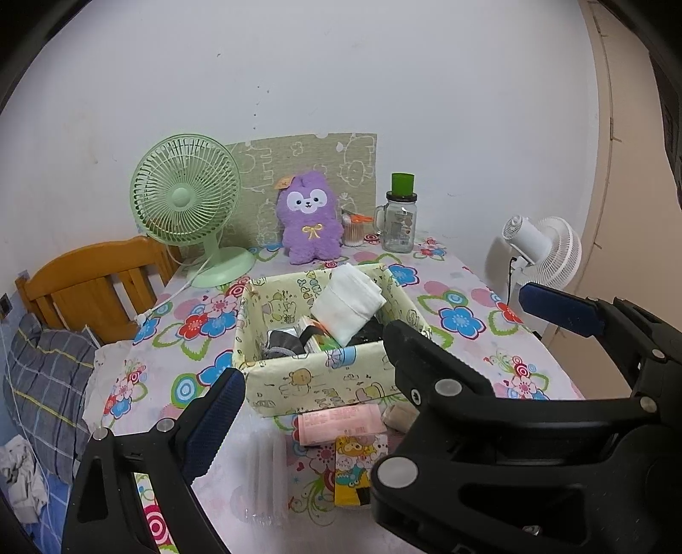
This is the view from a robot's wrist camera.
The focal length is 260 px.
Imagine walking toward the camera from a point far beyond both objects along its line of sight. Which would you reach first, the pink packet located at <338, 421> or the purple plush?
the purple plush

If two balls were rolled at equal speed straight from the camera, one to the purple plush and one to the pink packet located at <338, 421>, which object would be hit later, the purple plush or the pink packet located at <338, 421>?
the purple plush

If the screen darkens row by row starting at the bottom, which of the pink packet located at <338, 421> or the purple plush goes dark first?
the pink packet

